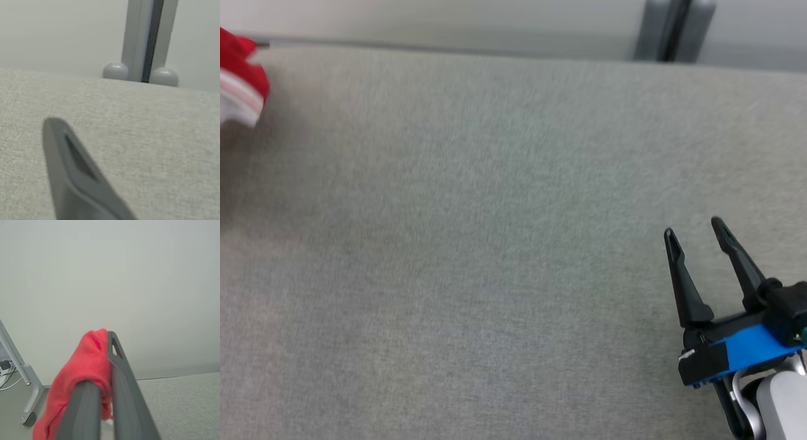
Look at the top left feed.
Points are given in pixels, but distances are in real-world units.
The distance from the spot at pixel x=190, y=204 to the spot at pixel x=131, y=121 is 3.3 in.
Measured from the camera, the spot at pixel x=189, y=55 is 24.5 in away.
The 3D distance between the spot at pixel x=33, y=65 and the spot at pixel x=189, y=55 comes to 9.5 in.
